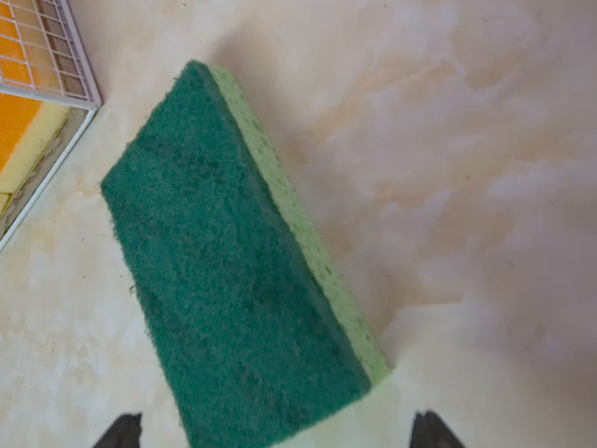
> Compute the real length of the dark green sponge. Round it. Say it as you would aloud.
eleven centimetres
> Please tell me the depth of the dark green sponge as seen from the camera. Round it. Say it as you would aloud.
fourteen centimetres
